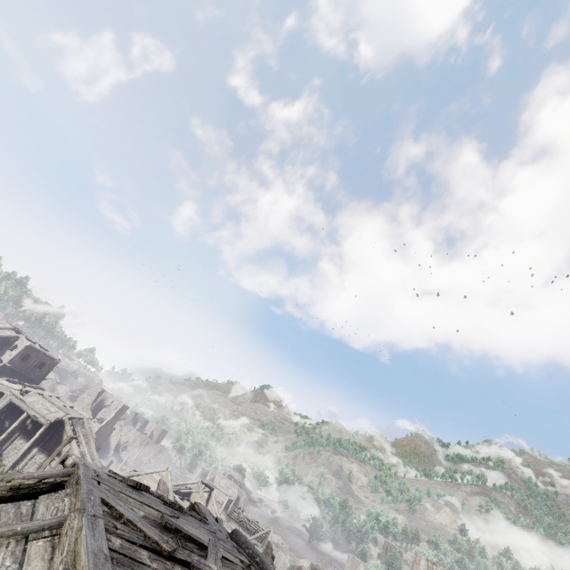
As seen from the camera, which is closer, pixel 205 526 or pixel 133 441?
pixel 205 526

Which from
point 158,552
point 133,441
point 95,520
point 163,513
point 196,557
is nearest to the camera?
point 95,520

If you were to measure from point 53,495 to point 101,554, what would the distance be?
250cm

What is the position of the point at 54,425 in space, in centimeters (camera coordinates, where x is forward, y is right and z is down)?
(2970, -2399, 1462)

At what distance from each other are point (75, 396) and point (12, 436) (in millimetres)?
49477

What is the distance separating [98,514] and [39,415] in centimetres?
3213

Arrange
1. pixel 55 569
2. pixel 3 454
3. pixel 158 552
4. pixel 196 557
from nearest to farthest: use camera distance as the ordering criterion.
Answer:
pixel 55 569 → pixel 158 552 → pixel 196 557 → pixel 3 454

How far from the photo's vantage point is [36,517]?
498 cm

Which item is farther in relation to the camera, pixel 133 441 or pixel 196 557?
pixel 133 441

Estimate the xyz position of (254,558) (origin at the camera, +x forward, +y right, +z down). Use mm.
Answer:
(9531, -1028, 9159)

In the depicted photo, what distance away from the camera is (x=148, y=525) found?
5.83m

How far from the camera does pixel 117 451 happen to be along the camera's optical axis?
7650cm

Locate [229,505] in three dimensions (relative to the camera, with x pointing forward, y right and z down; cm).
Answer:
(6169, -1205, 4771)

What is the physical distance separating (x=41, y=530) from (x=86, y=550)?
130 centimetres

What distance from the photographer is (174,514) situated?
739 cm

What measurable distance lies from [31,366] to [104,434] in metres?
19.9

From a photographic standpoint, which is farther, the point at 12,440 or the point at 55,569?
the point at 12,440

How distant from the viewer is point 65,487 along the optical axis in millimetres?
6461

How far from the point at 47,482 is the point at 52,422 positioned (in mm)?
29075

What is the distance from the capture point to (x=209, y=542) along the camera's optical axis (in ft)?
23.0

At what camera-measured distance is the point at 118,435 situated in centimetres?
7031

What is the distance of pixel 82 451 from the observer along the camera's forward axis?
29.9m

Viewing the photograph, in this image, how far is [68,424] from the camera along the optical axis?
98.4 ft
